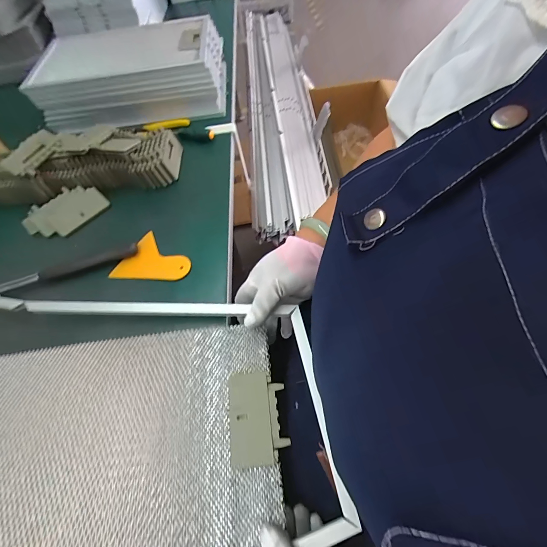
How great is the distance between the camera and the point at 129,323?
1.257 ft

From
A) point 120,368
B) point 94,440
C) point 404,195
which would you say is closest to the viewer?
point 404,195

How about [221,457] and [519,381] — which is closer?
[519,381]

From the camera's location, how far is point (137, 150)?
464 millimetres

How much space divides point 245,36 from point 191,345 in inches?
46.22

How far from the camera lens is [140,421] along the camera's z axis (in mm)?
306

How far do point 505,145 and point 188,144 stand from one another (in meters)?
0.51

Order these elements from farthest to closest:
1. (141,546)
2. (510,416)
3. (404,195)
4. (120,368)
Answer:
(120,368) → (141,546) → (404,195) → (510,416)

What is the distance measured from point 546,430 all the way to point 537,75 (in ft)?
0.53

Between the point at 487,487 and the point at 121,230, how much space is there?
0.50 metres

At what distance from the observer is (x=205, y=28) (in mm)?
620

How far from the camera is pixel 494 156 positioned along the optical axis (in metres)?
0.15

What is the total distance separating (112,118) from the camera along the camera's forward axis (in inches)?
22.61

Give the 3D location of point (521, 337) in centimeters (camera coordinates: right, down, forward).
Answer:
(11.4, 2.9, 13.7)

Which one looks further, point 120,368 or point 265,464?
point 120,368

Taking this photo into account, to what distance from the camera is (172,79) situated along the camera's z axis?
530mm

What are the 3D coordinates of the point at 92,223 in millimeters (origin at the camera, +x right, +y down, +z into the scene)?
(-278, -77, 458)

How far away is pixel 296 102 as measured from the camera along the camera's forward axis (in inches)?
33.93

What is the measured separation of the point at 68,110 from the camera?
555 mm

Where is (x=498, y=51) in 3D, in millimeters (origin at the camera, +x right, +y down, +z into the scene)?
(119, -118, 159)

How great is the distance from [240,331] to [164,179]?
295mm

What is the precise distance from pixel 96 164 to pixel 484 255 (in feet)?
1.73

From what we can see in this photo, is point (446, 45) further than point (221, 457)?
No
